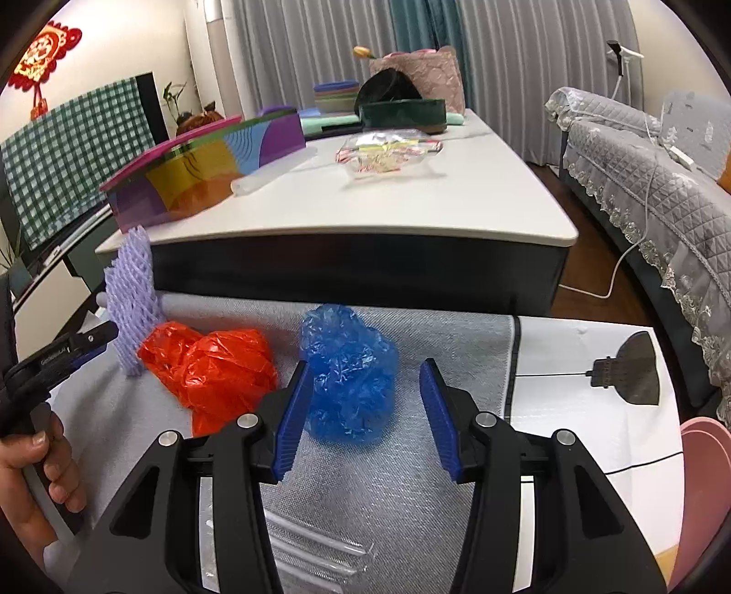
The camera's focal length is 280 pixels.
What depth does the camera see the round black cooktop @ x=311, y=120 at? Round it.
I can't see the round black cooktop here.
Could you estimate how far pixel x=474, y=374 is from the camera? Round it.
6 in
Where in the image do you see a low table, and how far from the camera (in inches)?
x=366, y=218, 6 in
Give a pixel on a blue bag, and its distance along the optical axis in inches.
x=351, y=366, 5 in
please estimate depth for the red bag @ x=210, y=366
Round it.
5 in
